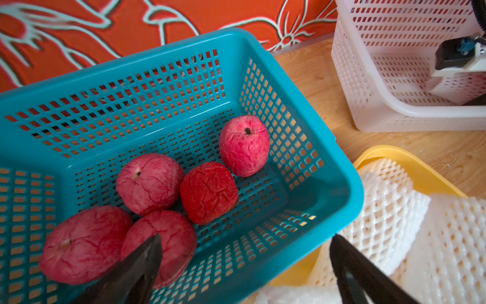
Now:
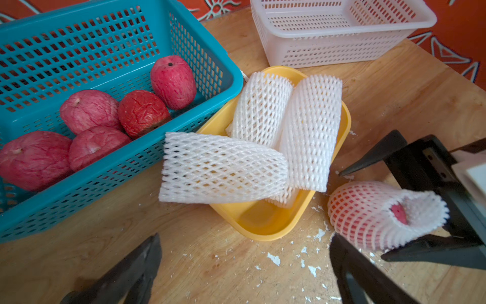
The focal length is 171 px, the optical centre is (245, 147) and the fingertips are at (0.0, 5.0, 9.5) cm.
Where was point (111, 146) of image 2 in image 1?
[173, 255]
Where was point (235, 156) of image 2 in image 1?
out of view
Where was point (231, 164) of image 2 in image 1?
out of view
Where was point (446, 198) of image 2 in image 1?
out of view
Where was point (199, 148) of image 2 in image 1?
out of view
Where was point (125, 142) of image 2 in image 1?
[190, 247]
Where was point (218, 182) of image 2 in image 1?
out of view
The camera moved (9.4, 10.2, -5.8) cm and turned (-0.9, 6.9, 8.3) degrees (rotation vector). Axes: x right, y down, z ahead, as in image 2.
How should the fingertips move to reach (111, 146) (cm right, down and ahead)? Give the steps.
Match in image 1: (173, 255)
Lens distortion: small
With the camera's turn undone = (173, 255) rotated by (0.9, -6.9, -8.3) degrees = (166, 268)
Shift in y = 268 - 146 = 122 px
Pixels from centre = 268 - 147 = 121 px
Depth = (focal length * move down - pixels from centre * move ahead) / shift = (171 * 10.2 - 121 * (-5.8)) / 122 = (1744.2 - (-701.8)) / 122 = 2446 / 122 = 20.0 cm
Right of the camera = (x - centre x) * depth / focal length = (111 - 245) * 20.0 / 171 = -15.7 cm
Down from the camera = (y - centre y) * depth / focal length = (146 - 147) * 20.0 / 171 = -0.1 cm
Offset = (right, down, depth) - fingertips = (-15.7, -0.1, 20.0) - (0.0, 5.0, 9.5) = (-15.7, -5.1, 10.5) cm
Between the fingers? no
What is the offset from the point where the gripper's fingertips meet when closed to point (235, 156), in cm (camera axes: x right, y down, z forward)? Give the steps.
Match in image 1: out of view, so can't triangulate
Depth by eye ≈ 18.0 cm
Right of the camera = (x - centre x) * depth / focal length = (235 - 245) * 18.0 / 171 = -1.1 cm
Down from the camera = (y - centre y) * depth / focal length = (156 - 147) * 18.0 / 171 = 0.9 cm
Offset = (right, down, depth) - fingertips = (-1.1, 0.9, 18.0) - (0.0, 5.0, 9.5) = (-1.1, -4.1, 8.5) cm
Between the fingers? no
